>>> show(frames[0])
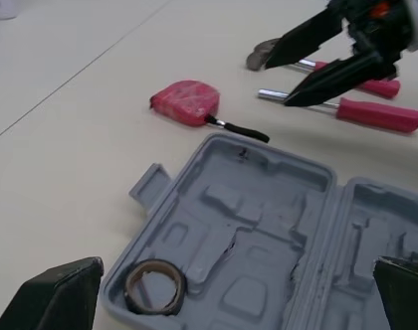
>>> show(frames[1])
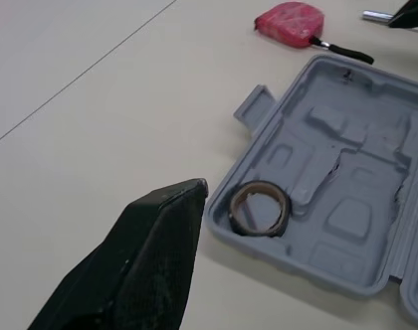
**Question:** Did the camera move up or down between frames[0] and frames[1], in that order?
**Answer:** down

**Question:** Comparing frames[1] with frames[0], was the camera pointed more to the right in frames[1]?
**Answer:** no

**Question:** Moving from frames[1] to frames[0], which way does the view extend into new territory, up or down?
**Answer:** up

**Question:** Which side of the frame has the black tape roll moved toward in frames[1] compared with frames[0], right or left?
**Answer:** right

